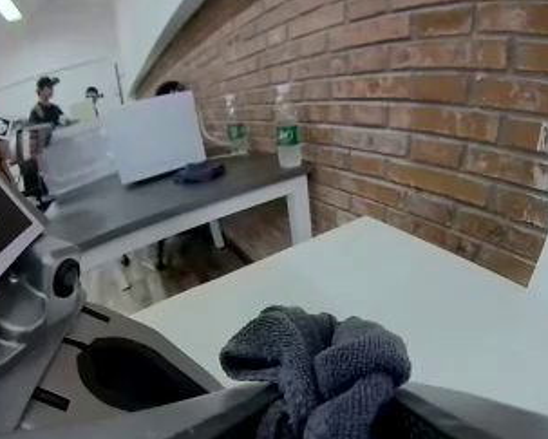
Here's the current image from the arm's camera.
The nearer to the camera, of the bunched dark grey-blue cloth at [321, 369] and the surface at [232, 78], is the bunched dark grey-blue cloth at [321, 369].
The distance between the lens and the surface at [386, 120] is 50.5cm.
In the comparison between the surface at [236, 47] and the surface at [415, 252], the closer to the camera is the surface at [415, 252].
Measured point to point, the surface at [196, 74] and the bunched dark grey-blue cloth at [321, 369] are 147.5cm apart.
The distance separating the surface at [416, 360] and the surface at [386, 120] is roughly 46.9cm.
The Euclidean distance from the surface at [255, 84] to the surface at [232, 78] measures 18.0cm.
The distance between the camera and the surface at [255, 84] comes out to 87.1cm.
